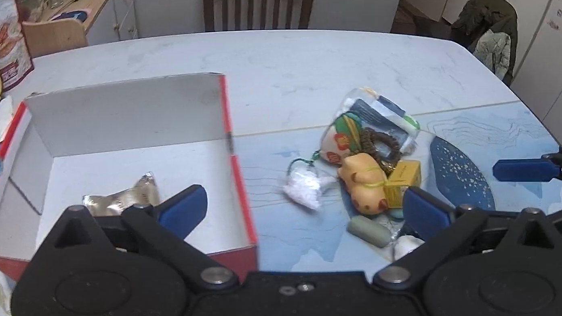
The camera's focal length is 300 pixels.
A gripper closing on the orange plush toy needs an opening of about 1.8 in.
